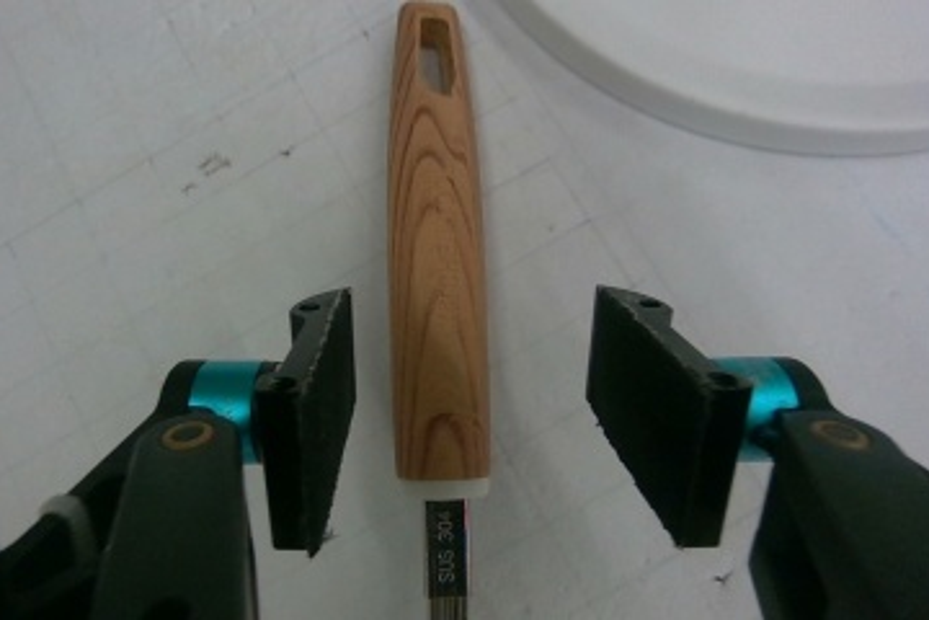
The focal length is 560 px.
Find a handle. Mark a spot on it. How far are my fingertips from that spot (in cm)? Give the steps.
Where the fingertips would meet: at (459, 352), depth ≈ 11.2 cm
Handle: at (437, 233), depth ≈ 12.4 cm
Ahead = object depth - fingertip depth = 12.4 - 11.2 = 1.2 cm
Right of the fingertips ≈ -0.4 cm
Down from the fingertips ≈ -2.5 cm
Total distance = √(ahead² + right² + down²) = √(1.2² + (-0.4)² + (-2.5)²) = 2.8 cm
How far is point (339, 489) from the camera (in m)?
0.132
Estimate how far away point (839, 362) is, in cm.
12.9
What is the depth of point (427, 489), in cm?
11.6
